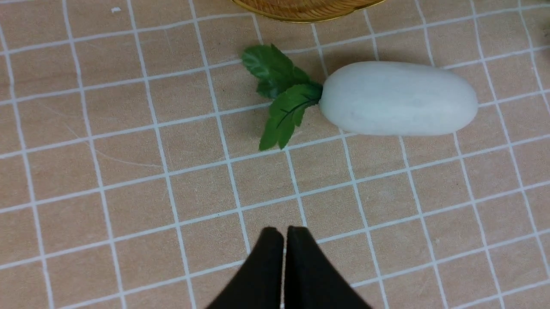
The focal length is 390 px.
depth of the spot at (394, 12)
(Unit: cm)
Approximately 34.4 centimeters.
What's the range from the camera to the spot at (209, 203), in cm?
The spot at (209, 203) sits about 30.2 centimeters away.
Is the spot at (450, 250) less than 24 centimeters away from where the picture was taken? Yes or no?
No
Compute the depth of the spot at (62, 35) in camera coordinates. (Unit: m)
Around 0.304 meters.
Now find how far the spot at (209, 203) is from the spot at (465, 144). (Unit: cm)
About 22.4 centimeters, straight-line.
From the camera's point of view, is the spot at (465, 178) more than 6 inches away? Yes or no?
Yes
